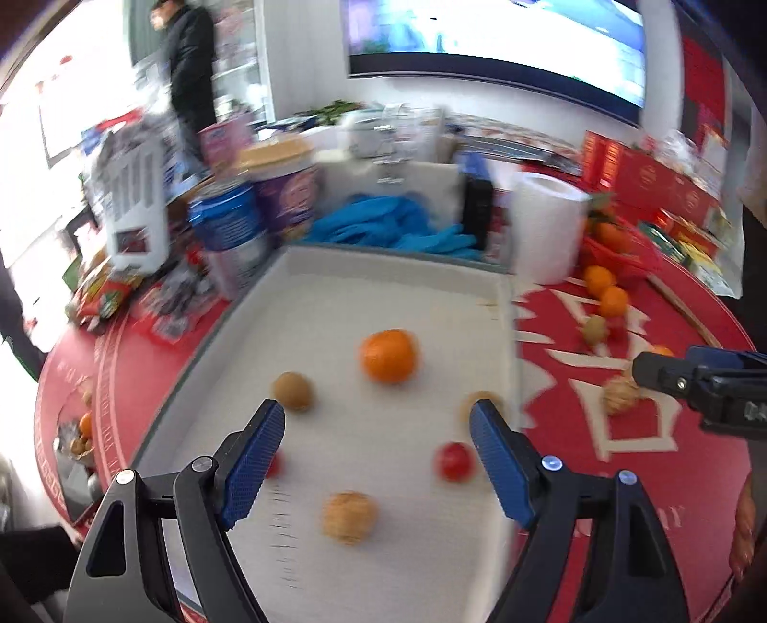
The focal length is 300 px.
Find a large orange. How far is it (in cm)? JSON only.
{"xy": [387, 353], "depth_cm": 17.6}
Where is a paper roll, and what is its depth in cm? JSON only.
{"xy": [547, 208], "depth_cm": 21.8}
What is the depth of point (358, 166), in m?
0.268
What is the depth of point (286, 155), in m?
0.221
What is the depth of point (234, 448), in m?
0.077
